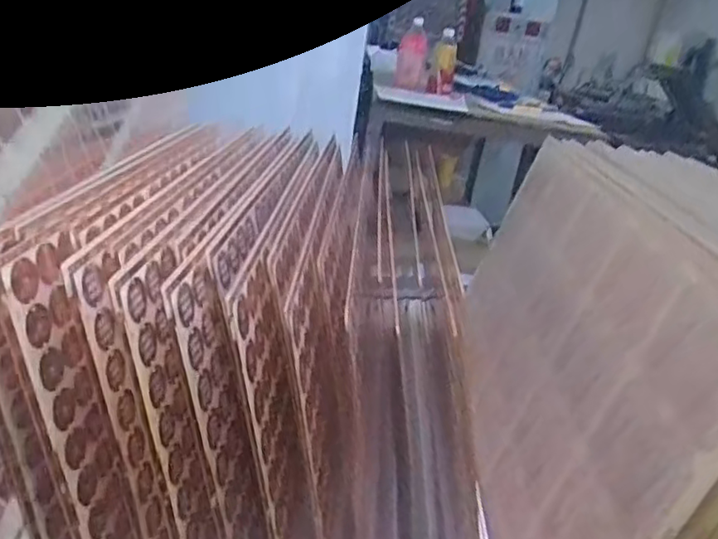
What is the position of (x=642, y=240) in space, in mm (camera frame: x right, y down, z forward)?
(229, -23, 512)

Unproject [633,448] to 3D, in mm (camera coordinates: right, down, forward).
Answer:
(187, 121, 430)

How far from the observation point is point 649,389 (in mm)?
436

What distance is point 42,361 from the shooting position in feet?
1.254

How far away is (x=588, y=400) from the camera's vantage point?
50.5 cm

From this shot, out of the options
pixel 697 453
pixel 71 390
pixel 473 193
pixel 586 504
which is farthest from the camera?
pixel 473 193

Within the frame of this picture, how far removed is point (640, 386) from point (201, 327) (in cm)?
30.5

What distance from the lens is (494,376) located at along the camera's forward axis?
698 millimetres

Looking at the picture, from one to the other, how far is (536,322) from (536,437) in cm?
12.5

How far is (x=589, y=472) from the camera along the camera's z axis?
0.470 meters

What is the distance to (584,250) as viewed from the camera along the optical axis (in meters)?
0.606

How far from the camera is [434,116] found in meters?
1.446

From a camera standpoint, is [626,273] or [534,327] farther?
[534,327]

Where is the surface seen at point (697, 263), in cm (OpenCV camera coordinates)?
(23.2, -0.4, 43.4)

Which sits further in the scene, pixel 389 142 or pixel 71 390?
pixel 389 142

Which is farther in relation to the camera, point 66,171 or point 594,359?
point 594,359

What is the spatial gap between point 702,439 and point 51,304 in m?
0.400

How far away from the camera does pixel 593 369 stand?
0.516 meters

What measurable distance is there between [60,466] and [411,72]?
1637 mm

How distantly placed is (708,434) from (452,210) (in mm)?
2447

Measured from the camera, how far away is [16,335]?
1.183 feet

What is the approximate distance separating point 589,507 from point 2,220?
0.435 meters

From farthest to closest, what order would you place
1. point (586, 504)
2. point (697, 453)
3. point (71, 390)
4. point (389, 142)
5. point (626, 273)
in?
1. point (389, 142)
2. point (626, 273)
3. point (586, 504)
4. point (71, 390)
5. point (697, 453)
